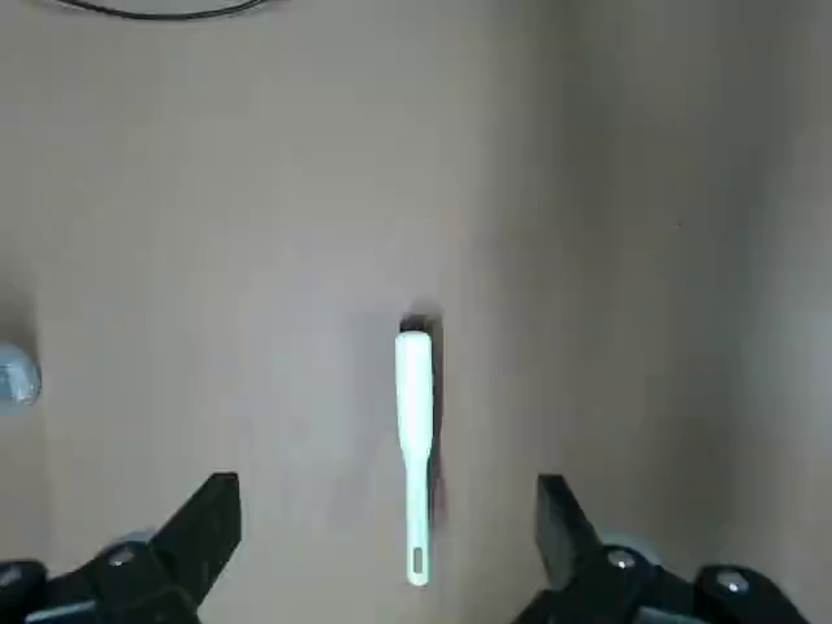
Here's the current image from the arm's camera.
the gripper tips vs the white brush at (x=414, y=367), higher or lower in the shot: lower
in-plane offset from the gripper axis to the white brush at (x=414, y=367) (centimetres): 0.3 to the left / 5.0 down
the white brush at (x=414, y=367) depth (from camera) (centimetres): 54.3
